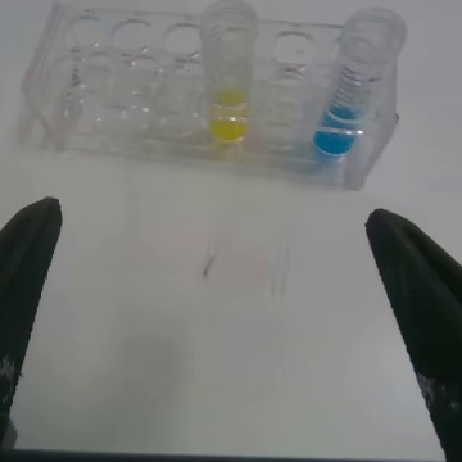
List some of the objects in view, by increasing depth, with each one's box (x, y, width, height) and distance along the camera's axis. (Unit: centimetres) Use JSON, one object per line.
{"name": "tube with blue liquid", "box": [314, 8, 93, 151], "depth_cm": 20.9}
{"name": "tube with yellow liquid", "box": [200, 0, 58, 144], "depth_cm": 22.2}

